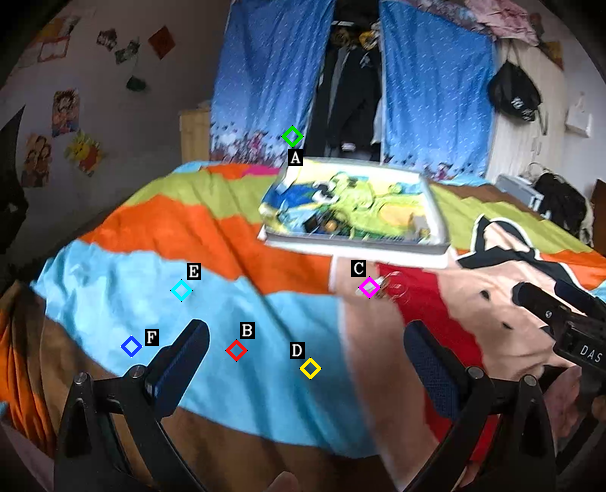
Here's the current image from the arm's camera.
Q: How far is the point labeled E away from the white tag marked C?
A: about 10.9 inches
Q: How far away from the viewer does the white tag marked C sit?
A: about 14.2 inches
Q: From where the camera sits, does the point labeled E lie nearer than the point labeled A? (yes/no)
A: yes
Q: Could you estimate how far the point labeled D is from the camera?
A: about 8.7 inches
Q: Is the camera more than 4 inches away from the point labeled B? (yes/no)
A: yes
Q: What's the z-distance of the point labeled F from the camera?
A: about 7.4 inches
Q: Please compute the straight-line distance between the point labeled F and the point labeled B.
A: about 4.9 inches
